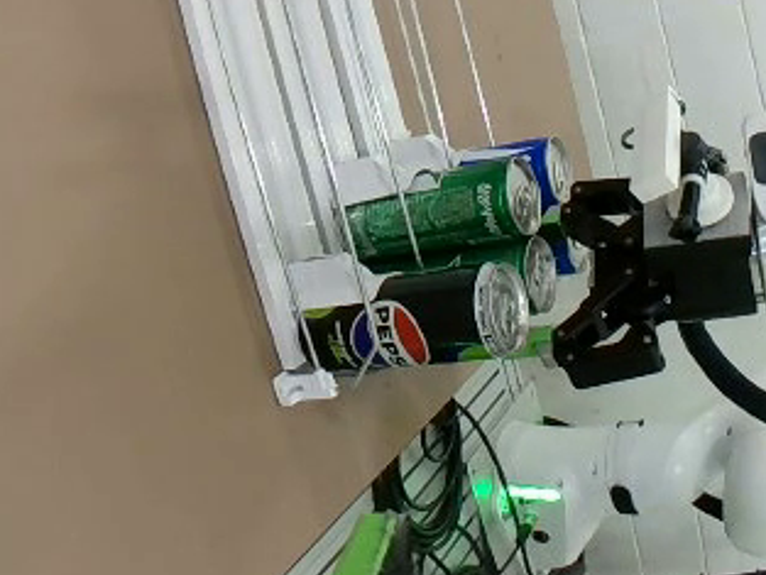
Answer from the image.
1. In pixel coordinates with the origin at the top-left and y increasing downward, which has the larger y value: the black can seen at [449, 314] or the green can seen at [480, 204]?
The black can
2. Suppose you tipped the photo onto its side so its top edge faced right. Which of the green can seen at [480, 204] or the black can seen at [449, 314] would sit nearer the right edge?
The green can
